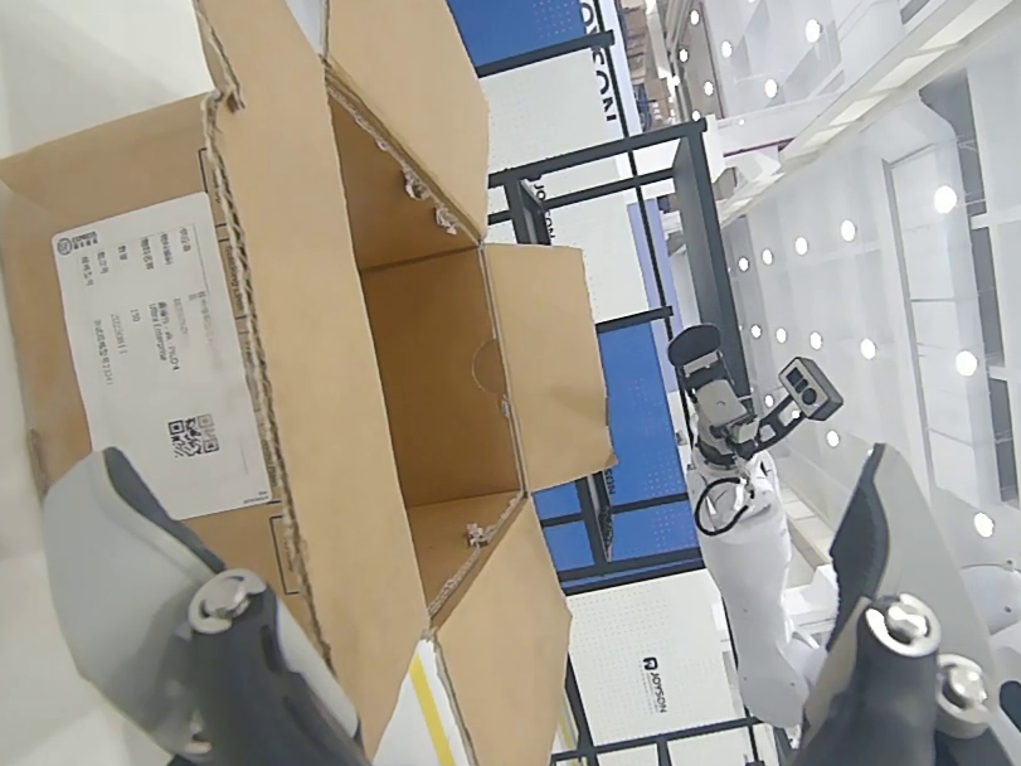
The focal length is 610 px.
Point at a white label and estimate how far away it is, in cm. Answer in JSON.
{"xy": [149, 343], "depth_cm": 24.3}
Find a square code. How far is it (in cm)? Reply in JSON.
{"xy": [193, 435], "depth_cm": 24.4}
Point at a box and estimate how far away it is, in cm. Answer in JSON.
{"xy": [311, 354], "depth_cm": 14.1}
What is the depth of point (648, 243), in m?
3.167
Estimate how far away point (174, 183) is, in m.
0.237
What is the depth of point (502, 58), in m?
2.995
